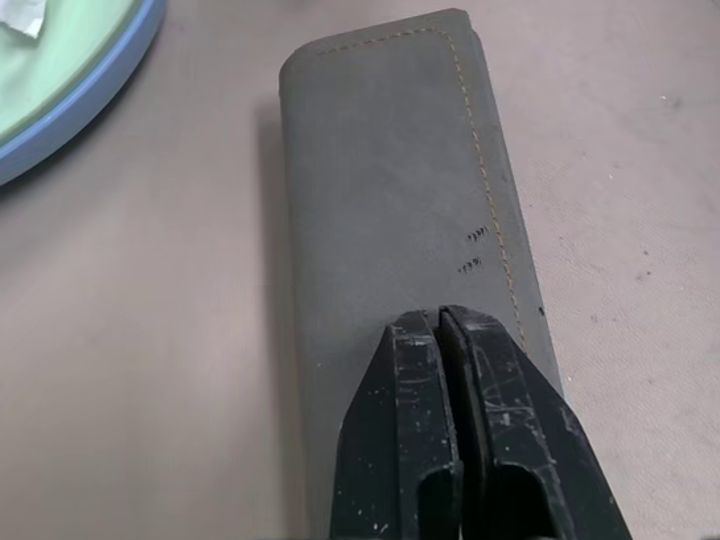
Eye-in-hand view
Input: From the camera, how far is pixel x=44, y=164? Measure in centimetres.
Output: Roughly 16.3 cm from the viewpoint.
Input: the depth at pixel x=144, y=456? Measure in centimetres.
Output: It's about 12.8 cm away.
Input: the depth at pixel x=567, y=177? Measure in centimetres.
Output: Estimated at 14.4 cm.
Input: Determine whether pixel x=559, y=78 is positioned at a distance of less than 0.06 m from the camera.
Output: No.
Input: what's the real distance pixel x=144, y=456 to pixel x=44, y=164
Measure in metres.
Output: Looks like 0.097 m.
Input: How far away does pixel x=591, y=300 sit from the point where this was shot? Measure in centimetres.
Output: Depth: 13.2 cm.
